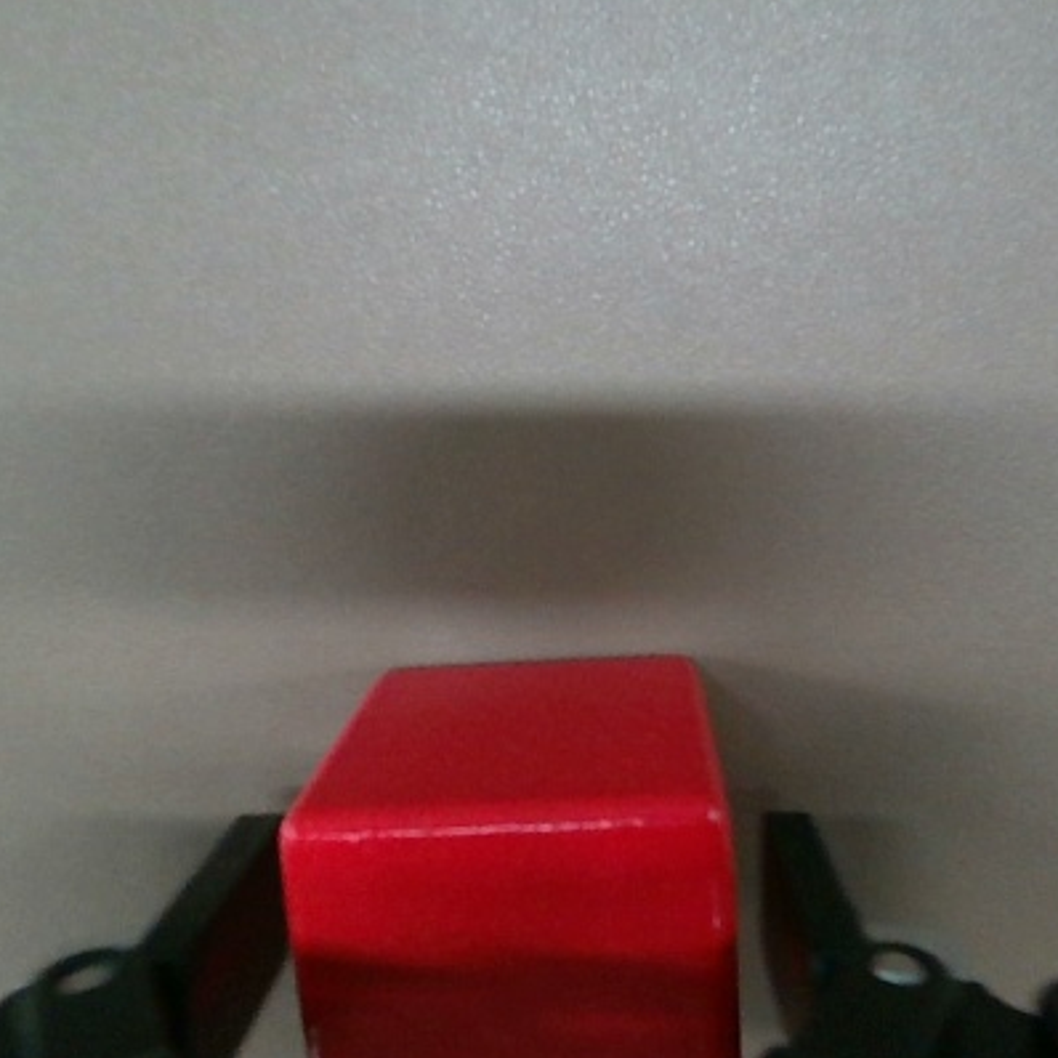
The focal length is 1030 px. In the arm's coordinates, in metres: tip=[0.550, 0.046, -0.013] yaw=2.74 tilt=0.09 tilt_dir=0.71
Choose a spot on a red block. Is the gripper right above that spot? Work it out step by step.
Red block: pixel (511, 841)
Where the gripper would land: (523, 855)
Gap right in the image ≈ 0.005 m
Gap up in the image ≈ 0.030 m
Image right, in the arm's axes = (cos(yaw), sin(yaw)) = (cos(2.74), sin(2.74)) = (-0.920, 0.391)
Image up, in the arm's axes = (-sin(yaw), cos(yaw)) = (-0.391, -0.920)
Move = gap right × image right + gap up × image up = 0.005 × (-0.920, 0.391) + 0.030 × (-0.391, -0.920) = (-0.016, -0.026) m
Goal = tip + move = (0.550, 0.046) + (-0.016, -0.026) = (0.534, 0.020) m
Distance to move = √((-0.016)² + (-0.026)²) = 0.031 m
Lined up (within 0.02 m)? 0.031 ≥ 0.02, so no
